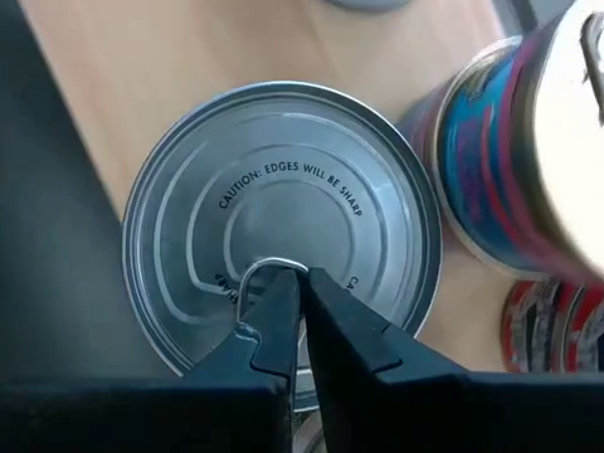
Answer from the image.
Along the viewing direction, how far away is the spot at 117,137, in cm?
roughly 15.3 centimetres

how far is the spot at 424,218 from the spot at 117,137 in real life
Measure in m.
roughly 0.116 metres

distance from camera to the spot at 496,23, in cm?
roughly 19.6 centimetres

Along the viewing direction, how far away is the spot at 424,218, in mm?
roughly 122 millimetres

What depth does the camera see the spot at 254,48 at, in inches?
roughly 6.6 inches

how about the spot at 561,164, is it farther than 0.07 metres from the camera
yes

